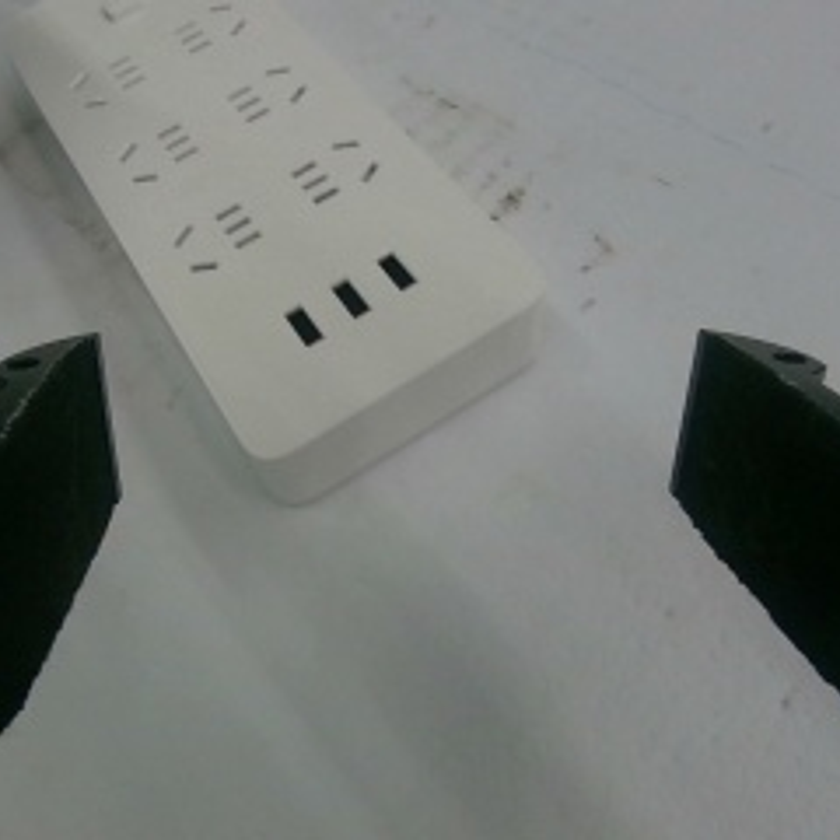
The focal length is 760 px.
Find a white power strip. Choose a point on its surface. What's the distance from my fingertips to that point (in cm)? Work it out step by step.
Where the fingertips would meet: at (395, 463), depth ≈ 11.2 cm
White power strip: at (348, 292), depth ≈ 19.5 cm
Ahead = object depth - fingertip depth = 19.5 - 11.2 = 8.3 cm
Right of the fingertips ≈ -0.5 cm
Down from the fingertips ≈ -3.9 cm
Total distance = √(ahead² + right² + down²) = √(8.3² + (-0.5)² + (-3.9)²) = 9.2 cm
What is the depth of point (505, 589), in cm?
18.4
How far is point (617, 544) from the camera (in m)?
0.18
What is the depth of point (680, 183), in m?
0.23
